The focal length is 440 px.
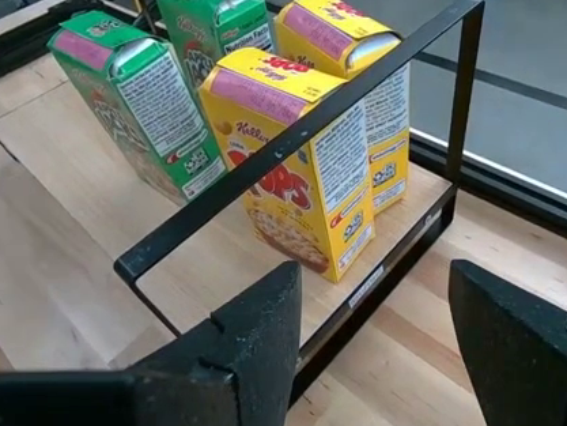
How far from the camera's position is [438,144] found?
365 millimetres

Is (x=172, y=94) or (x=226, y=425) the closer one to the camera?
(x=226, y=425)

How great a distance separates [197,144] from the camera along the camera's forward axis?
30.4 centimetres

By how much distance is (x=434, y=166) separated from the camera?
349mm

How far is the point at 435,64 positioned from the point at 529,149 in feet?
2.167

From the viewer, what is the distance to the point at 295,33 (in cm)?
23.9

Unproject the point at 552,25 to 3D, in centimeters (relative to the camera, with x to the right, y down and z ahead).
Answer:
(132.6, -92.7, 199.9)

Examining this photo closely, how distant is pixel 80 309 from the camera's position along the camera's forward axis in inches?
14.25

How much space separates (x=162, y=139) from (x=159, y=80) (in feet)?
0.124

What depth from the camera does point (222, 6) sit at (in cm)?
26.7

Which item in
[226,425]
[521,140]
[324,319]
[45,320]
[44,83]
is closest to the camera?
[226,425]

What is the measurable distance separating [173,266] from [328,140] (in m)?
0.165

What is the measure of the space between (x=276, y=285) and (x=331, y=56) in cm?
15.8

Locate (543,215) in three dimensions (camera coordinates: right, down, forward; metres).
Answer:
(0.198, 0.002, 0.314)

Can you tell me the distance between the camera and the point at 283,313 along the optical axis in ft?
0.273

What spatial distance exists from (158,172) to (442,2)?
2.520m

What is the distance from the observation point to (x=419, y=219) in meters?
0.297

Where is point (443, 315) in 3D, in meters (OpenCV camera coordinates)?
(0.111, 0.071, 0.296)

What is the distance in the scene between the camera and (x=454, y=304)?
9.8cm

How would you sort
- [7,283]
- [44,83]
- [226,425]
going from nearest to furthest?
1. [226,425]
2. [7,283]
3. [44,83]

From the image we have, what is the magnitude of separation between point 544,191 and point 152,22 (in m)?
0.502

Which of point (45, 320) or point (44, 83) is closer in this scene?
point (45, 320)

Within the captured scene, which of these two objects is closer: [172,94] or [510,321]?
[510,321]
